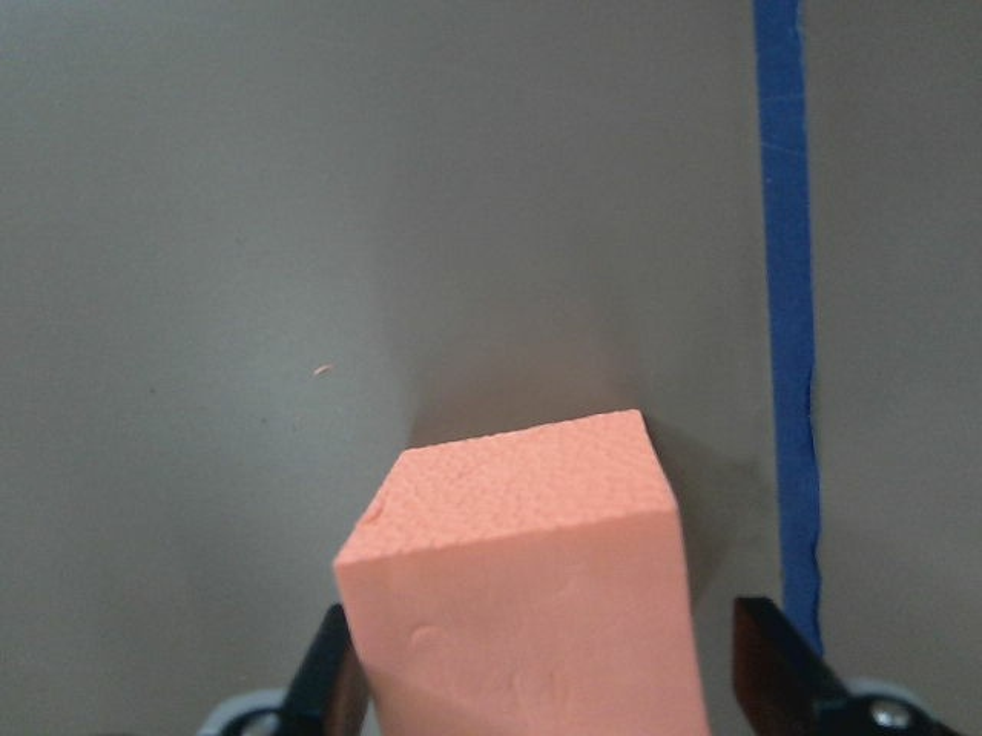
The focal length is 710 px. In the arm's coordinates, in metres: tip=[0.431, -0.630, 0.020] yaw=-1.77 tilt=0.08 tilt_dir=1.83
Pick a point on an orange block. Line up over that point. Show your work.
Orange block: pixel (530, 600)
Spot straight below the gripper: (547, 626)
Offset right in the picture ≈ -0.002 m
Offset up in the picture ≈ 0.025 m
Picture right, in the arm's axes = (cos(yaw), sin(yaw)) = (cos(-1.77), sin(-1.77)) = (-0.198, -0.980)
Picture up, in the arm's axes = (-sin(yaw), cos(yaw)) = (0.980, -0.198)
Move = offset right × picture right + offset up × picture up = -0.002 × (-0.198, -0.980) + 0.025 × (0.980, -0.198) = (0.025, -0.003) m
Target = tip + move = (0.431, -0.630) + (0.025, -0.003) = (0.456, -0.633) m
Distance to move = √(0.025² + (-0.003)²) = 0.025 m
Already lined up (within 0.02 m)? 0.025 ≥ 0.02, so no
